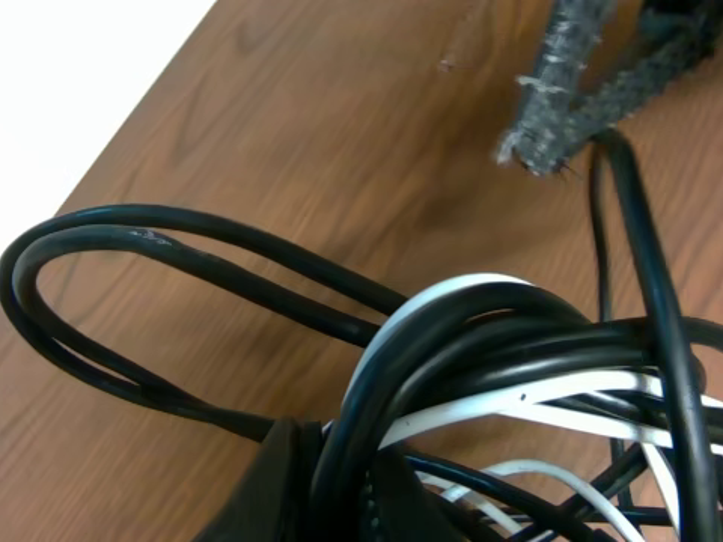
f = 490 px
Operator: From this vantage point, how far off is pixel column 642, row 113? (in millimeters) Tell me briefly.
Robot: Estimated at 330 millimeters.
Operator: What is the true 3D distance from pixel column 642, row 113 to pixel column 550, row 207? (in millimeters) Answer in a sentence.
Robot: I get 89 millimeters.
Operator: Which one is more distant from the lens: pixel column 365, row 79 or pixel column 461, row 205? Answer in a sentence.
Robot: Pixel column 365, row 79 is farther.
Operator: Which is farther from the spot the photo was taken from, pixel column 258, row 136 or pixel column 550, row 207? Answer in a sentence.
Robot: Pixel column 258, row 136 is deeper.
